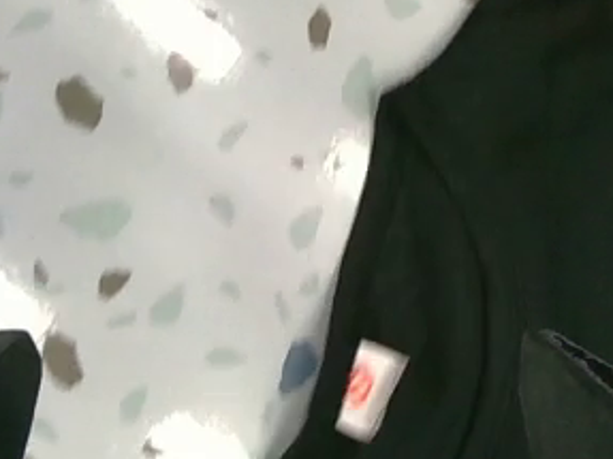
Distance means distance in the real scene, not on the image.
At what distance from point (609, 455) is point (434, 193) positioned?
205 millimetres

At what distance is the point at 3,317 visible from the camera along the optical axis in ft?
0.974

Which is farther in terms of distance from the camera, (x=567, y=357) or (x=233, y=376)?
(x=233, y=376)

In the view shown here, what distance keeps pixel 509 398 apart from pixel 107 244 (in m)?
0.158

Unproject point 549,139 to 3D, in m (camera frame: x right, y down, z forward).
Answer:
(0.091, -0.033, 0.307)

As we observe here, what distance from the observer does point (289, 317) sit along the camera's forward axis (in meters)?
0.306

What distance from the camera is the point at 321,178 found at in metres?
0.303

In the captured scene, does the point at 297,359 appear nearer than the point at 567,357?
No

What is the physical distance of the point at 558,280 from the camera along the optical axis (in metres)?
0.311

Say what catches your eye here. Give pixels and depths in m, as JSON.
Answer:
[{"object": "collar", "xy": [436, 334], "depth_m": 0.306}]

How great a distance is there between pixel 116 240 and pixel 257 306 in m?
0.056

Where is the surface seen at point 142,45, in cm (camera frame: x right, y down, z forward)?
(-5.8, -6.5, 29.3)

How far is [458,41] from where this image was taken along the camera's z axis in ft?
0.990

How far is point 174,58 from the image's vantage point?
29.5 cm

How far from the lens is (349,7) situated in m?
0.298

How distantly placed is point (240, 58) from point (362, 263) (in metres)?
0.086

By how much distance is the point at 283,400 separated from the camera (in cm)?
30.9
